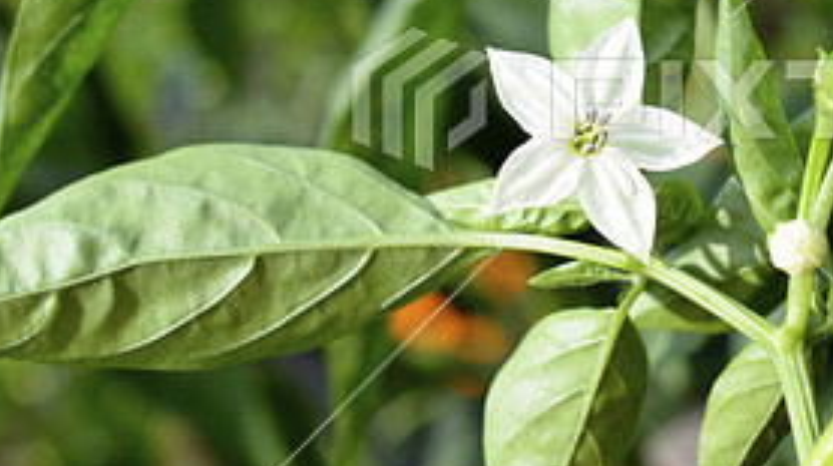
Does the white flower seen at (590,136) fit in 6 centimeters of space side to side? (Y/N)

Y

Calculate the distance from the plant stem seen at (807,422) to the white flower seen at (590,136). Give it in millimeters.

41 millimeters

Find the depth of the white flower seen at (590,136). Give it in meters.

0.226 meters

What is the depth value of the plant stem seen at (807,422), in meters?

0.209 meters

